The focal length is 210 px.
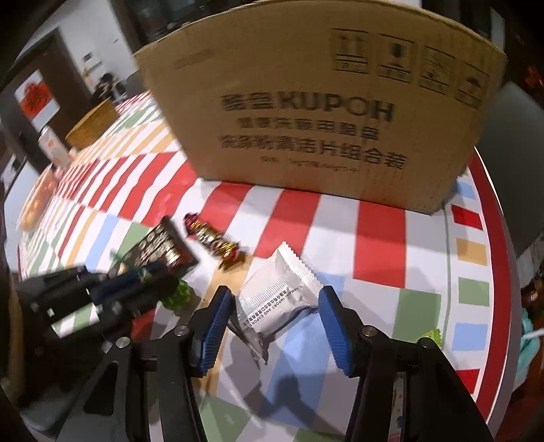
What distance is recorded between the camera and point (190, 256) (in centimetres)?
16.2

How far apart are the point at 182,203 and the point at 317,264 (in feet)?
0.48

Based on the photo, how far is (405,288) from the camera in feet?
0.41

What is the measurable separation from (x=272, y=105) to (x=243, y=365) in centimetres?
16.7

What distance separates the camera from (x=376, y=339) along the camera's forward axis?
0.07 m

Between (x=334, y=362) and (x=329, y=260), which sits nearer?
(x=334, y=362)

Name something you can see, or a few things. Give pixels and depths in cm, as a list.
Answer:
- white crinkle-edged snack packet (279, 292): 12.3 cm

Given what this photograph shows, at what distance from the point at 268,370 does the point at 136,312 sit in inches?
3.53

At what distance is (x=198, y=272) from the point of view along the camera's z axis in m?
0.16

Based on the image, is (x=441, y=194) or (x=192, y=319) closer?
(x=192, y=319)

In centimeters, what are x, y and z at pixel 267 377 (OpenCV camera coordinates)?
(-0.5, 9.4, 11.5)

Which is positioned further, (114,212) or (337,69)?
(114,212)

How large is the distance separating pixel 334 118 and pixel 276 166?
0.214 feet

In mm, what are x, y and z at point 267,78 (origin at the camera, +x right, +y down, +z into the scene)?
(-4, -85, 92)

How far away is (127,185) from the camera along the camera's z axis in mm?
247

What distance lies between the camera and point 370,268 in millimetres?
138

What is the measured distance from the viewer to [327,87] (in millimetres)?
87

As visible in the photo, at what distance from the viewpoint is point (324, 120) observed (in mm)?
108
